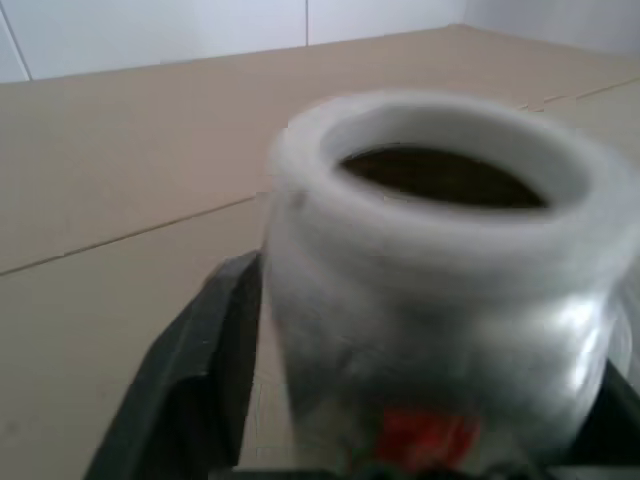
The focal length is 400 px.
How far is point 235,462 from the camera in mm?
74

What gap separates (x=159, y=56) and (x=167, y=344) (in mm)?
570

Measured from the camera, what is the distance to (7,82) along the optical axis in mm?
451

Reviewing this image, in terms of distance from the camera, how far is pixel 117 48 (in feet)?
1.624

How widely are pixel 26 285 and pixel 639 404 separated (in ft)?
0.754

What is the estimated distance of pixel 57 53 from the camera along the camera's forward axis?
18.22 inches

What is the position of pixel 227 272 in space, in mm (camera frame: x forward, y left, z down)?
(78, 19, 6)

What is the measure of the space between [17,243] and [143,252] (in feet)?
0.238

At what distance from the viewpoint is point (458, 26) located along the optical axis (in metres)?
0.825

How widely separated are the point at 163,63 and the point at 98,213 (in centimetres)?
38.5

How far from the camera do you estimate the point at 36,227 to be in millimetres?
224

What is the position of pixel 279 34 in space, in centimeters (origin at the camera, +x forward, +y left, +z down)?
(60.9, 6.6, -32.4)

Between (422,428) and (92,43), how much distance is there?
57.9 centimetres

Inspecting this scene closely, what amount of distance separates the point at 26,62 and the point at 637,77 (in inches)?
30.58

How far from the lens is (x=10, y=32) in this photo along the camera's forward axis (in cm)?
43.1

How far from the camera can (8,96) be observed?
0.423 meters

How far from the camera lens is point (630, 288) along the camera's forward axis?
16.0 centimetres

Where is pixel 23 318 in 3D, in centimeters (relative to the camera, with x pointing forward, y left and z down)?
(16.8, 13.0, 3.4)
